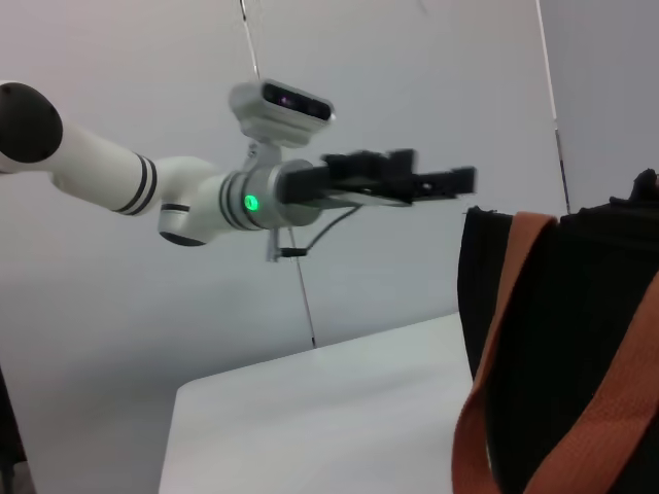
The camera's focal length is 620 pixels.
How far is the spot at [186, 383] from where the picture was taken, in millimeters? about 840 millimeters
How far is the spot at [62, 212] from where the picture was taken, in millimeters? about 804 millimeters
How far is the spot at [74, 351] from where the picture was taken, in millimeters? about 826 millimeters
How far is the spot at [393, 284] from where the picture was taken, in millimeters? about 889 millimeters
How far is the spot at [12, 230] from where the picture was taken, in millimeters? about 796 millimeters
